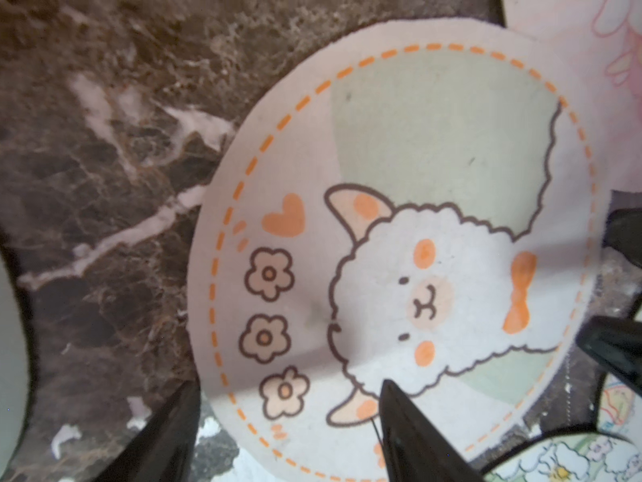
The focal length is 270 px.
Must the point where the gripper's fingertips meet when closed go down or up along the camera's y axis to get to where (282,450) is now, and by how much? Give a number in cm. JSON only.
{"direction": "down", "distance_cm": 3.0}

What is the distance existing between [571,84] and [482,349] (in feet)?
0.343

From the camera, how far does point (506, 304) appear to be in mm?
130

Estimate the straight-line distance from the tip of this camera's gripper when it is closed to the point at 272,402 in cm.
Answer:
1.3

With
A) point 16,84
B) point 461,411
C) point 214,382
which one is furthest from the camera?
point 461,411

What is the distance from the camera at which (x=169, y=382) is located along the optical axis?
0.288 feet

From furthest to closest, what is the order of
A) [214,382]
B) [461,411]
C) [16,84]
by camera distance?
[461,411]
[214,382]
[16,84]

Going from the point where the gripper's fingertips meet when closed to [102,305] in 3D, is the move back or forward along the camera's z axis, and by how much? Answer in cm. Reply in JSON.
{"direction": "back", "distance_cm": 1.9}

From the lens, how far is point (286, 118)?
82mm

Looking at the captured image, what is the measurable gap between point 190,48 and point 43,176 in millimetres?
52

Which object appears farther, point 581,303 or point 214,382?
point 581,303

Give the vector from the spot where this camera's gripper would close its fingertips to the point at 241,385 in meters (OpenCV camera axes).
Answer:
(-0.018, 0.000, 0.002)

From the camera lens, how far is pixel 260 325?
94 mm

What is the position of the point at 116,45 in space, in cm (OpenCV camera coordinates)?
(-5.4, -4.8, 6.4)

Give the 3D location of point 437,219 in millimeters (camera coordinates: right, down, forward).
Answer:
(43, -8, 108)

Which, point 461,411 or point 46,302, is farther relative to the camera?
point 461,411

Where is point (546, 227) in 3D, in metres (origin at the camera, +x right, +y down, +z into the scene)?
(0.094, -0.005, 0.126)

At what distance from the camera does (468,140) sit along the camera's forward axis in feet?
0.344

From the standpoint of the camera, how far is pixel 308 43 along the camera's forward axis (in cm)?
8.0

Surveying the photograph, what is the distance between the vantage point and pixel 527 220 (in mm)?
122

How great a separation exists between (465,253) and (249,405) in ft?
0.331

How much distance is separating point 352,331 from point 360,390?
1.05 inches

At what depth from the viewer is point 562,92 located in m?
0.113

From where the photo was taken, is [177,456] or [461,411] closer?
[177,456]

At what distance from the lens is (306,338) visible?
10.1cm

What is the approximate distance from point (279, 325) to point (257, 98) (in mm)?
71

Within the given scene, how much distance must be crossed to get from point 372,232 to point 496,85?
0.065 metres
